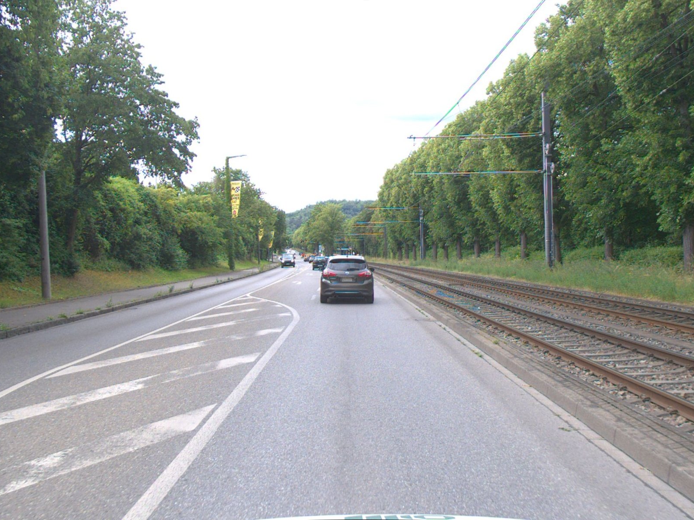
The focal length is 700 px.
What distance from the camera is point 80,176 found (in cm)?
3125

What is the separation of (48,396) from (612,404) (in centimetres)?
611

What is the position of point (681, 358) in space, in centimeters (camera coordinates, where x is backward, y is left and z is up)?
(-1042, -502, -141)

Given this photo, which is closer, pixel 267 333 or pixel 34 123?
pixel 267 333

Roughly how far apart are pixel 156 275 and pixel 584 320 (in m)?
31.3

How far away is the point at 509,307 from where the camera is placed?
68.5 feet

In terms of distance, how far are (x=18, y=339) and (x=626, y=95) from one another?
24248 millimetres

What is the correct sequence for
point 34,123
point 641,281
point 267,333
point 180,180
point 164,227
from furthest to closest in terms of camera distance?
point 164,227 > point 180,180 > point 641,281 > point 34,123 > point 267,333

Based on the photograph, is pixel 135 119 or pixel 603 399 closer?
pixel 603 399

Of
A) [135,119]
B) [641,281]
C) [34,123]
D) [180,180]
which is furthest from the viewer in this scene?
[180,180]

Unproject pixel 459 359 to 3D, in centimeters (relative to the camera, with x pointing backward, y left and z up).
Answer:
(-1042, -168, -142)

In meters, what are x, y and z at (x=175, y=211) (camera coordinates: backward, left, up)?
(-54.12, 13.21, 3.57)

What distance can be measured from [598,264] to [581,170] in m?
6.21

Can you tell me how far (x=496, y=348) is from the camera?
1081 cm

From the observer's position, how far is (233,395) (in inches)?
307

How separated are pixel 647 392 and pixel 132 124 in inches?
952

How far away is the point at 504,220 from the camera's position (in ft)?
172

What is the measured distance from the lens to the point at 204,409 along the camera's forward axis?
7.05 metres

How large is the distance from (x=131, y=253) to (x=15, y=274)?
14.6 meters

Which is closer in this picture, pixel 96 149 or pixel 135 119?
pixel 135 119

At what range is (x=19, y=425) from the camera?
6601 mm

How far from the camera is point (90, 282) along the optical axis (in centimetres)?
3170

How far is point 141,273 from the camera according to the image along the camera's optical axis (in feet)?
136
